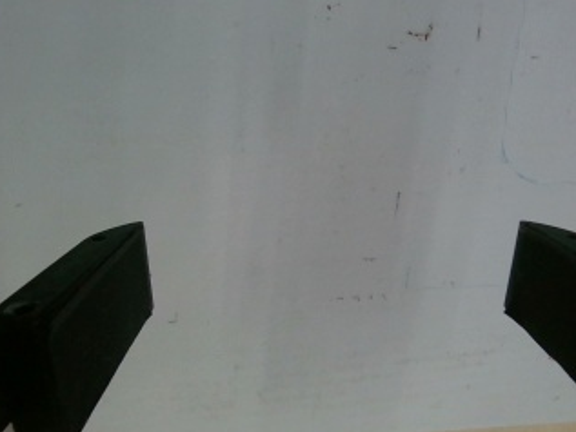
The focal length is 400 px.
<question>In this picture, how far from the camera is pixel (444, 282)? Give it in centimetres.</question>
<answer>26.7 cm.</answer>
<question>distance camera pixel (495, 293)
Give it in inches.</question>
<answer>10.8 in.</answer>
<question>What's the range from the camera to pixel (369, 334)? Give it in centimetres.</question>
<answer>27.0 cm.</answer>
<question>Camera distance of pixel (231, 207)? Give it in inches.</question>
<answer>9.2 in.</answer>
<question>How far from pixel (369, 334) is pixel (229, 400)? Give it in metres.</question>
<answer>0.106 m.</answer>
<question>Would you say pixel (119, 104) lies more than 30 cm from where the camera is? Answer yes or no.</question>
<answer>No.</answer>
